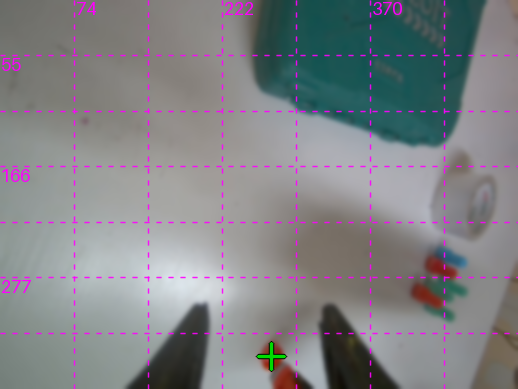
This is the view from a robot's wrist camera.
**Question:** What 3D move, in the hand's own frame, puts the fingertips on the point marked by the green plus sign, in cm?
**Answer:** Right: 0.7 cm, down: 18.7 cm and forward: 8.5 cm

